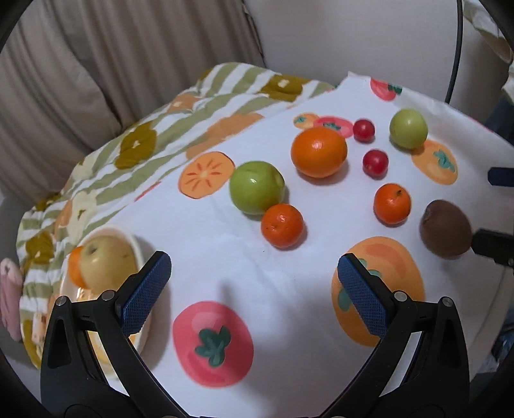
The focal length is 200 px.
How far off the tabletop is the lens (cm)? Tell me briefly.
The camera is 17 centimeters above the tabletop.
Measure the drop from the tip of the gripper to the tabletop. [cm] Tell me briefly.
The fingertips are 5 centimeters off the tabletop.
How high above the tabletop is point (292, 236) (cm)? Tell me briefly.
Point (292, 236) is 2 centimeters above the tabletop.
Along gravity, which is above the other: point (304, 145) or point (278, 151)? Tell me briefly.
Of point (304, 145) and point (278, 151), point (304, 145) is higher.
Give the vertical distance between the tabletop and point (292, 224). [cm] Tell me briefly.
Measured up from the tabletop, point (292, 224) is at 3 centimeters.
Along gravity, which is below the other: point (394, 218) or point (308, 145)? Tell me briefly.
The one that's lower is point (394, 218).
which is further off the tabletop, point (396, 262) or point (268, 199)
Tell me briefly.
Of point (396, 262) and point (268, 199), point (268, 199) is higher.
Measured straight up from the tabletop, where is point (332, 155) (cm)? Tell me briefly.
Measured up from the tabletop, point (332, 155) is at 4 centimeters.
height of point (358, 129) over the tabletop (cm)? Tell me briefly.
Measured up from the tabletop, point (358, 129) is at 2 centimeters.
